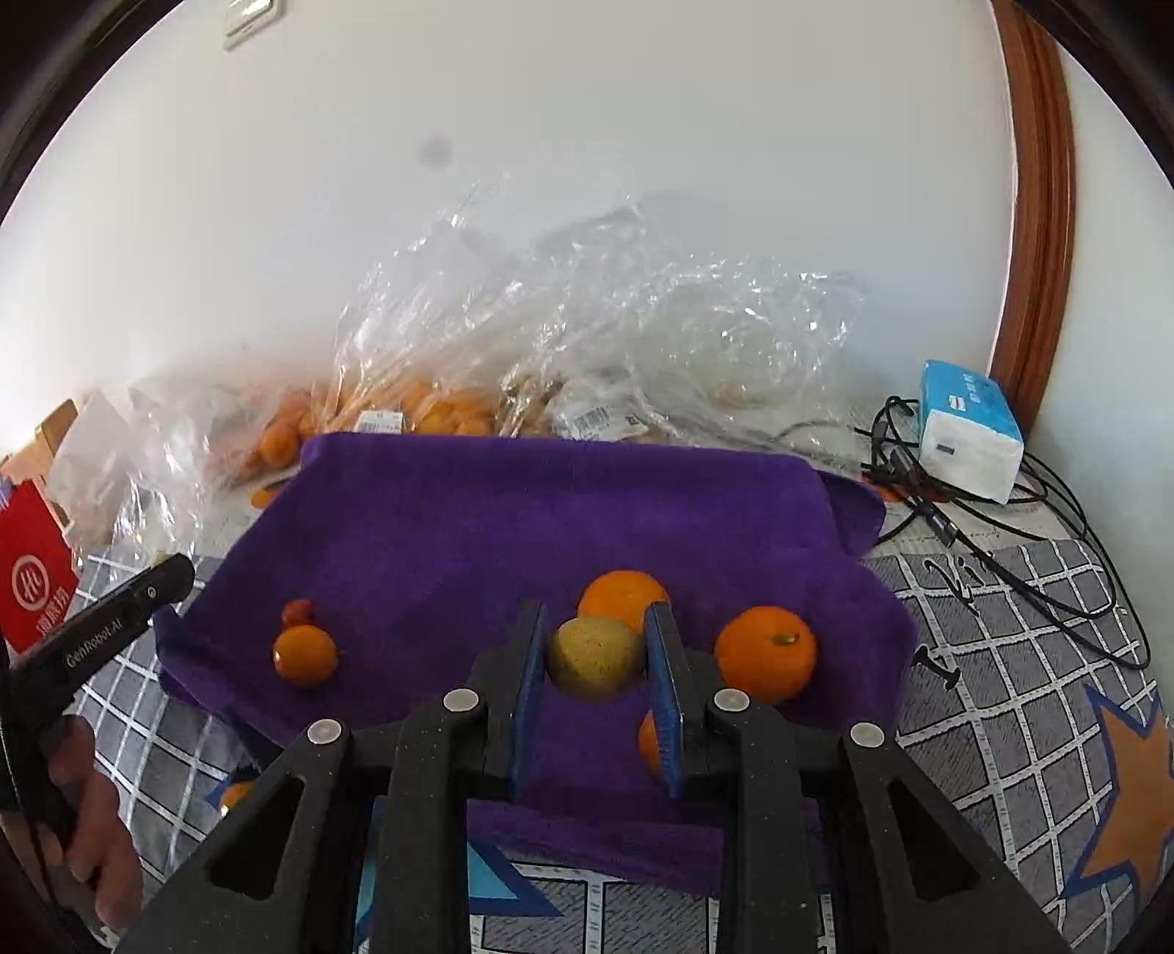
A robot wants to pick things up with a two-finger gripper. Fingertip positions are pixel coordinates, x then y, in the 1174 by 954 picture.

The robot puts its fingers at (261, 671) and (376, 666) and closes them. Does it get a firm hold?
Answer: Yes

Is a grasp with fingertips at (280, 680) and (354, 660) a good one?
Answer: Yes

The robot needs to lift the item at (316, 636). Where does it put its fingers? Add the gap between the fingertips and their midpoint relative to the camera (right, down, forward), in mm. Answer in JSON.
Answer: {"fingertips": [[258, 679], [381, 654]], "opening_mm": 76, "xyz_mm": [-136, 82, 179]}

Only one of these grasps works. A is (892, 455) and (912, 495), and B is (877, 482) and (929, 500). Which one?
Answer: A

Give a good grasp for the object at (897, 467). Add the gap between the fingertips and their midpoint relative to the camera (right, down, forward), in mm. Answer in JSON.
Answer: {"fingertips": [[878, 463], [927, 479]], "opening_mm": 42, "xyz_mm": [223, -21, 275]}

